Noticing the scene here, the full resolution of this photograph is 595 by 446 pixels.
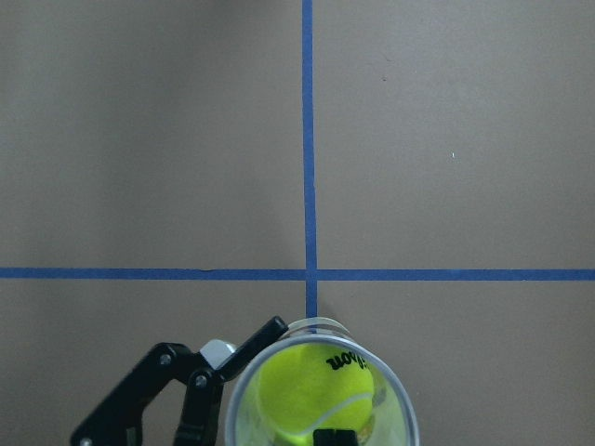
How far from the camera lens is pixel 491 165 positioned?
0.406 meters

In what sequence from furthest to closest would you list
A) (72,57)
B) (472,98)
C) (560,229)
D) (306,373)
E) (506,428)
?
(72,57), (472,98), (560,229), (506,428), (306,373)

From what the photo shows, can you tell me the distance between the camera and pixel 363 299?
39.3cm

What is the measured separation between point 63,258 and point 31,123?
0.492 ft

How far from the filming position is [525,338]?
378mm

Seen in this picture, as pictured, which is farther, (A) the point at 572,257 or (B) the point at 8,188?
(B) the point at 8,188

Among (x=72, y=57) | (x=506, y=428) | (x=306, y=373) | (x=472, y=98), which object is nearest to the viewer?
(x=306, y=373)

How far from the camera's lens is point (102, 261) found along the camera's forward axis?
1.365 feet

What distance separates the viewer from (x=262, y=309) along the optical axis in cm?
39.8

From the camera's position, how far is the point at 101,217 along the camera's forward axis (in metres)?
0.423

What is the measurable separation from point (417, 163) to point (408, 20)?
150 millimetres

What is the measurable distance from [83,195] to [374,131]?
0.971 feet

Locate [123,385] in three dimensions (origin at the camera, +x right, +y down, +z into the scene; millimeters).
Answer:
(-94, 88, 230)

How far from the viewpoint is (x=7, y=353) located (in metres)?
0.408

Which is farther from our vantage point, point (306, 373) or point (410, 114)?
point (410, 114)

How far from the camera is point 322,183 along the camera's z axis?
414mm

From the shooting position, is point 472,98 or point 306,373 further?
point 472,98

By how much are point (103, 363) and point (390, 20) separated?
17.22 inches

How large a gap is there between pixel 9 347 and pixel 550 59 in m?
0.594

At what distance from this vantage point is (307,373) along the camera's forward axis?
0.861ft

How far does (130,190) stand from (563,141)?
421 mm

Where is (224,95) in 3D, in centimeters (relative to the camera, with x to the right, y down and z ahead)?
(-7.4, -12.8, 43.6)

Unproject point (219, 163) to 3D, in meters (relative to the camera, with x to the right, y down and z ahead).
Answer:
(-0.077, -0.058, 0.424)
